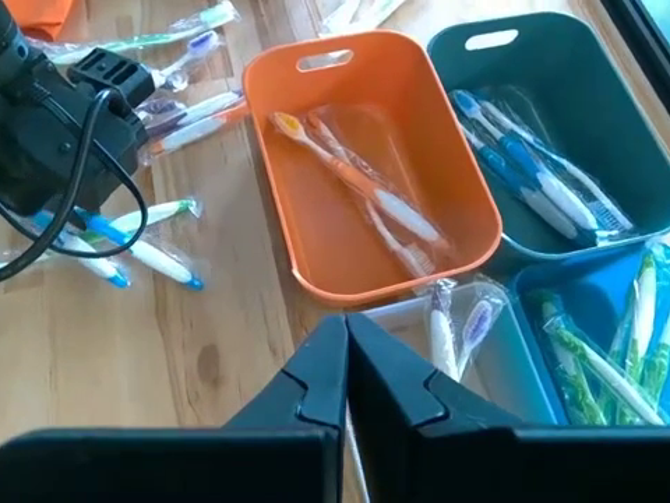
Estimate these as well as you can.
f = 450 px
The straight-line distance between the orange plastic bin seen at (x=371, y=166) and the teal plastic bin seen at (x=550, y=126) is 6.9 inches.
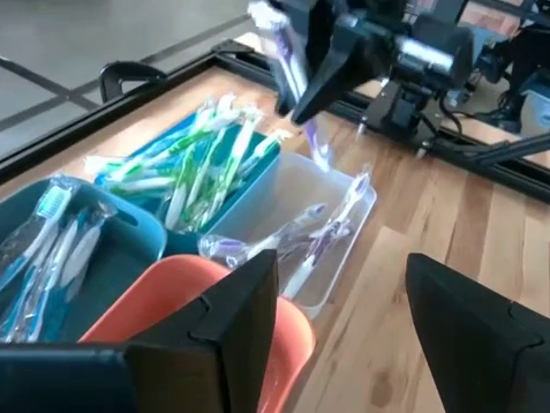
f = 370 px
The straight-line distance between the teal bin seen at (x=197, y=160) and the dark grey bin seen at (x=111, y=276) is 6.1 inches.
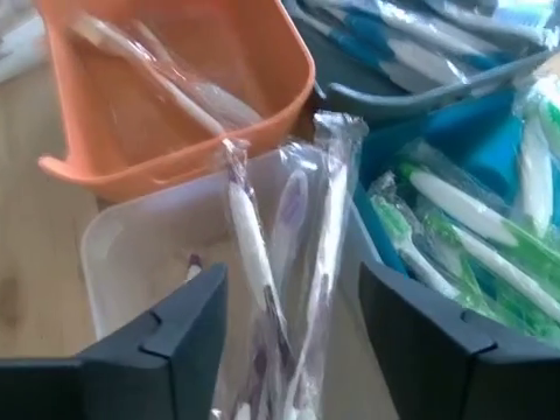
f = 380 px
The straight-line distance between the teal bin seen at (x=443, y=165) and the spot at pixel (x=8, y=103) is 12.6 inches.
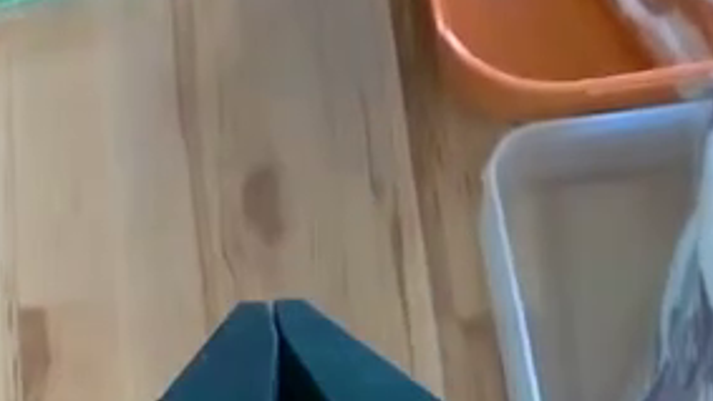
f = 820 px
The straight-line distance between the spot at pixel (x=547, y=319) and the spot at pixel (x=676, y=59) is 4.4 inches.
